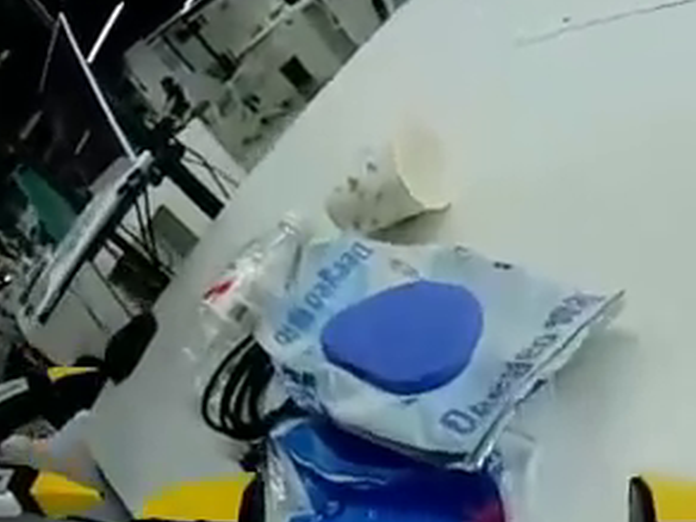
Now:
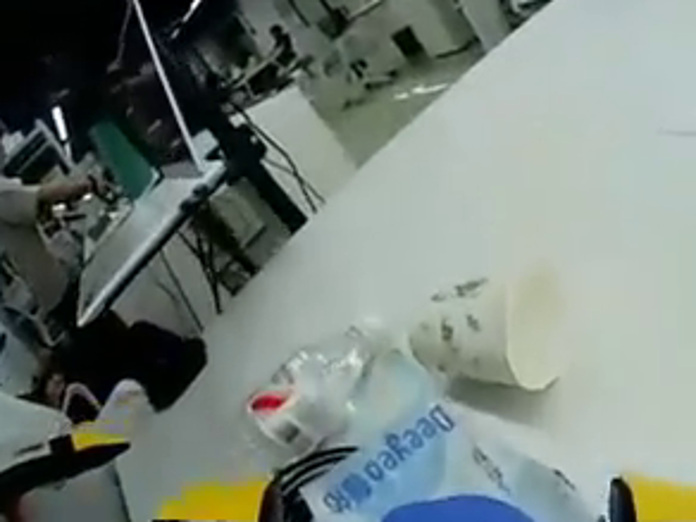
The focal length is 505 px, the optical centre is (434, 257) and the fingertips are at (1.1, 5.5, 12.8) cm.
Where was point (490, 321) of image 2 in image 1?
[385, 160]
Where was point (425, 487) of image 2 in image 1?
[356, 296]
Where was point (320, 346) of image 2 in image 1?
[257, 240]
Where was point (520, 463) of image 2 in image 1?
[430, 255]
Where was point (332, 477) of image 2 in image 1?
[279, 314]
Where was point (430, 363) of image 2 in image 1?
[346, 223]
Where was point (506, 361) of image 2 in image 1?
[404, 185]
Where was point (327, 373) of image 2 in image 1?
[265, 254]
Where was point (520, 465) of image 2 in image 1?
[430, 257]
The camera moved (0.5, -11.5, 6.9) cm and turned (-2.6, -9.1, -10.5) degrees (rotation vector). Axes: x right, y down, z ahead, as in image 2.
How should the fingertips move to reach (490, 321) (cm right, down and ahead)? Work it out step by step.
In image 1: (385, 160)
Lens distortion: small
Without the rotation = (385, 160) rotated by (2.6, 9.1, 10.5) degrees = (486, 136)
Parallax in y = 136 − 321 = -185 px
Pixels from centre = 136 − 257 = -121 px
Depth = (focal length × move down − pixels from centre × move ahead) / parallax = (505 × (-11.5) − (-121) × 6.9) / (-185) = (-5807.5 − (-834.9)) / (-185) = -4972.6 / (-185) = 26.9 cm
Right of the camera = (x − centre x) × depth / focal length = (490 − 434) × 26.9 / 505 = 3.0 cm
Down from the camera = (y − centre y) × depth / focal length = (321 − 257) × 26.9 / 505 = 3.4 cm
From the fingertips = (right, down, depth) − fingertips = (3.0, 3.4, 26.9) − (1.1, 5.5, 12.8) = (1.9, -2.1, 14.1) cm
If I closed now, would that point be between the fingertips? no
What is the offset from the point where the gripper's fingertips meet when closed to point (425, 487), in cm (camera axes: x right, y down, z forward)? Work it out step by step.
In image 1: (356, 296)
Lens distortion: too large to triangulate
Depth ≈ 24.6 cm
Right of the camera ≈ -0.5 cm
Down from the camera ≈ 12.1 cm
From the fingertips = (right, down, depth) − fingertips = (-0.5, 12.1, 24.6) − (1.1, 5.5, 12.8) = (-1.6, 6.6, 11.8) cm
If I closed now, would that point be between the fingertips? no
